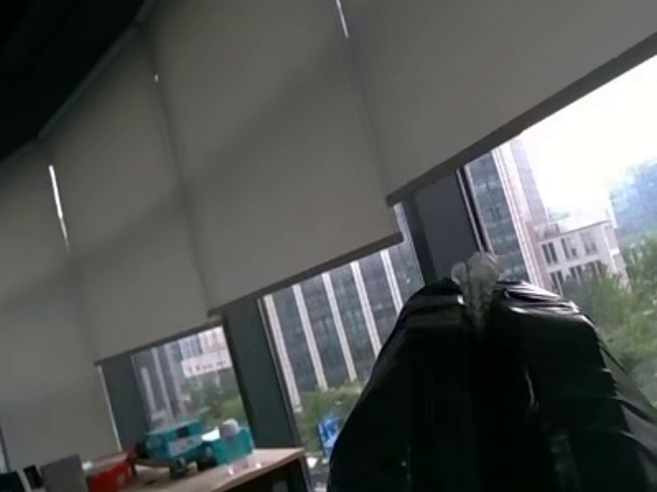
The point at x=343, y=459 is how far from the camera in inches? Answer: about 2.6 inches
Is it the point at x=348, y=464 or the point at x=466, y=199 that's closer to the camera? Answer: the point at x=348, y=464
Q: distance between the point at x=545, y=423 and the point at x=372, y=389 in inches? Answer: about 0.7 inches
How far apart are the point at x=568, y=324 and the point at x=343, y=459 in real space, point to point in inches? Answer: about 1.1 inches
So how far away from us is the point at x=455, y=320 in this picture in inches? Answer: about 3.1 inches
